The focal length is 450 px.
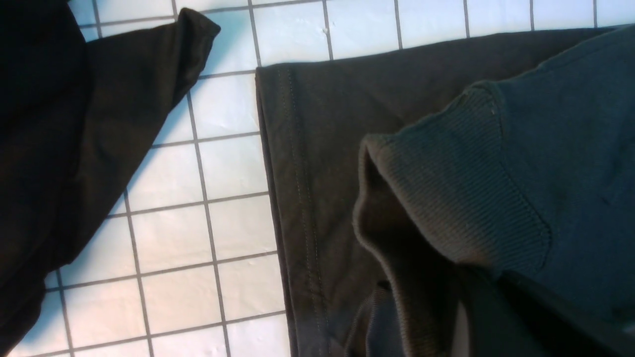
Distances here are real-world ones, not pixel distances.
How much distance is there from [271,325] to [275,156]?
0.11 metres

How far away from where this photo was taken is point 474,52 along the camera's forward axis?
297 millimetres

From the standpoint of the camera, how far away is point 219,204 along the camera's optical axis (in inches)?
11.30

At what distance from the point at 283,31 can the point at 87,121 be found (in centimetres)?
13.1

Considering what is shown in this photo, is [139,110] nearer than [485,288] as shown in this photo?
No

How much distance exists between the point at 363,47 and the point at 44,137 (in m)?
0.20

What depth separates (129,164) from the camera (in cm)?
27.4

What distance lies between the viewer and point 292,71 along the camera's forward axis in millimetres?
287

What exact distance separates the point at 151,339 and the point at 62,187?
10.8 centimetres

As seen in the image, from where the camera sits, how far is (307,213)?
0.943 ft

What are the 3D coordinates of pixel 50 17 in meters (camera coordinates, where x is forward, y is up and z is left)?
(0.245, 0.091, 0.147)

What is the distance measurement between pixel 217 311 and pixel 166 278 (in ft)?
0.12

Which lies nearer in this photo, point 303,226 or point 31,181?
point 31,181

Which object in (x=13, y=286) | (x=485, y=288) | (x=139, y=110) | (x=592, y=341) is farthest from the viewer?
(x=139, y=110)

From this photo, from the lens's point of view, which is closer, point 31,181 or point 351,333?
point 31,181

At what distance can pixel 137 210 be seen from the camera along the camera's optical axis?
282mm

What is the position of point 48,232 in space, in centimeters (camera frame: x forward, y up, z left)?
(24.7, -2.6, 14.8)

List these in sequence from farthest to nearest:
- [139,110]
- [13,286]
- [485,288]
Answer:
1. [139,110]
2. [13,286]
3. [485,288]

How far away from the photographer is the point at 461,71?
0.30 meters

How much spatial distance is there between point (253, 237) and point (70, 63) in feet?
0.48

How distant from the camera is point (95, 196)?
0.27 m

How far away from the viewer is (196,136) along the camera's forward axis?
284mm

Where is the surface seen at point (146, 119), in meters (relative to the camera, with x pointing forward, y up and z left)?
(0.274, 0.039, 0.105)
